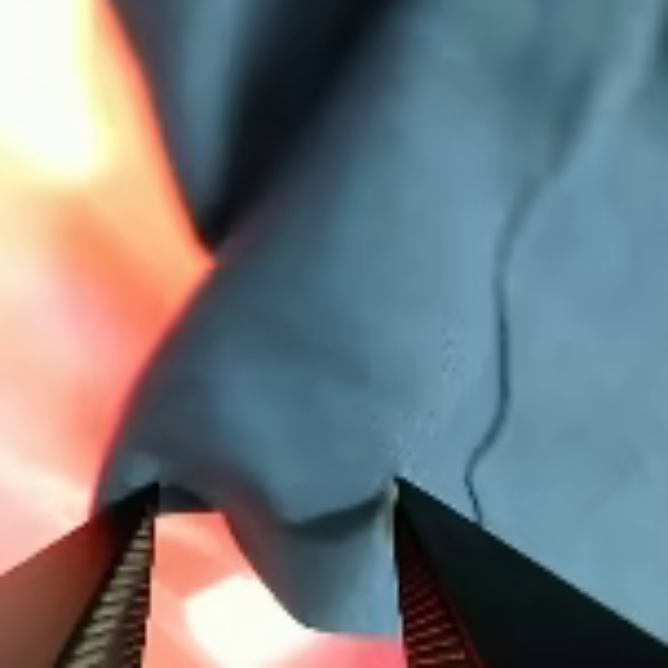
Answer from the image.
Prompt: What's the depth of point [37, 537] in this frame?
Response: 19.4 centimetres

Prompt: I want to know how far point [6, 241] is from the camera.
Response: 17.5 centimetres

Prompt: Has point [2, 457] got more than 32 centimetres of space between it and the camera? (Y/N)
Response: N

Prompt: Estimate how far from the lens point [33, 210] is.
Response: 17.6 centimetres

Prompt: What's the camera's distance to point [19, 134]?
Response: 16.9 centimetres

